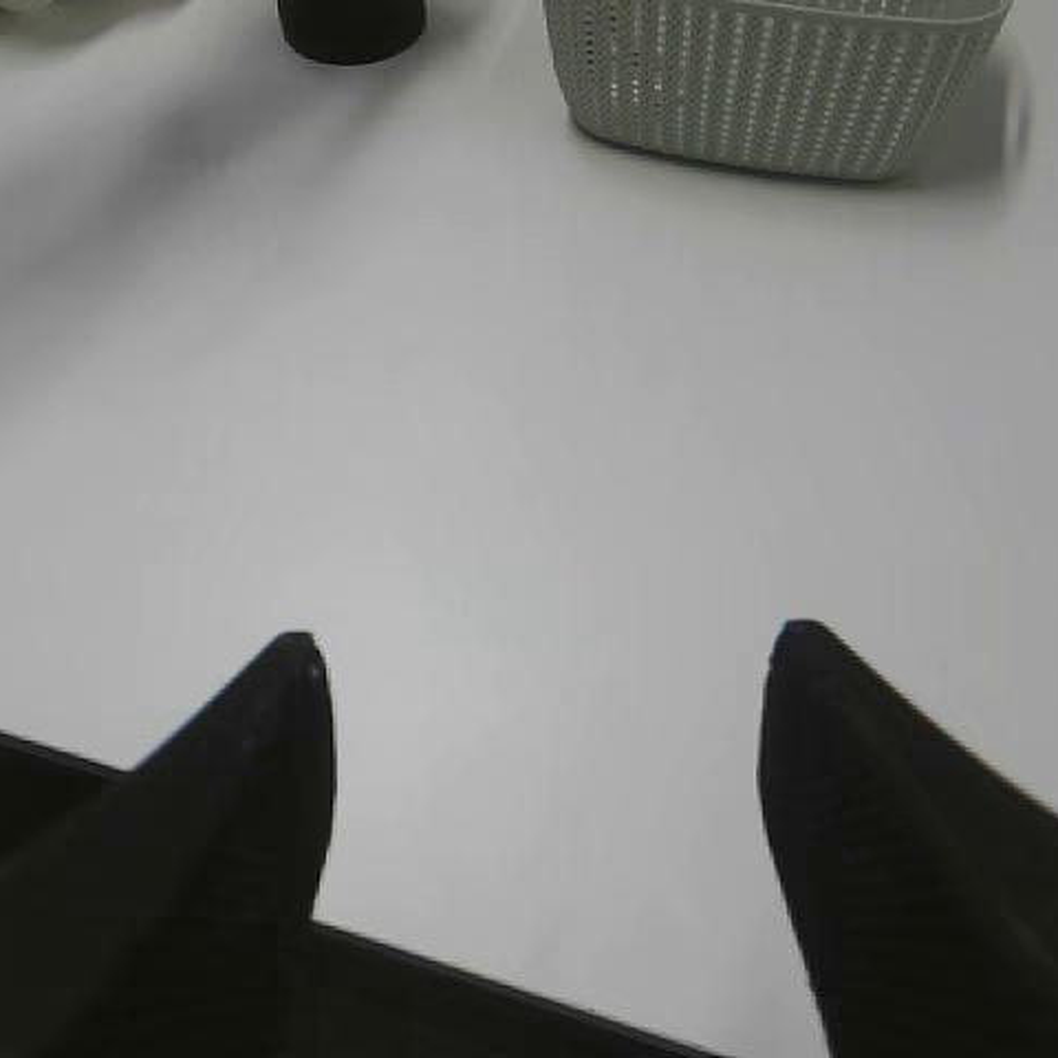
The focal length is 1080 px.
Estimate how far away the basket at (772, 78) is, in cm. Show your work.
Physical span ≈ 17.9 cm
Edges: (560, 90), (964, 90)
Span in the image = 964 − 560 = 404 px
Depth = focal length × physical span / span in the image = 1080 × 17.9 / 404 = 47.9 cm
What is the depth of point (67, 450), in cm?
41.8
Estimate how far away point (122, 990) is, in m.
0.064
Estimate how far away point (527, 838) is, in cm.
33.4
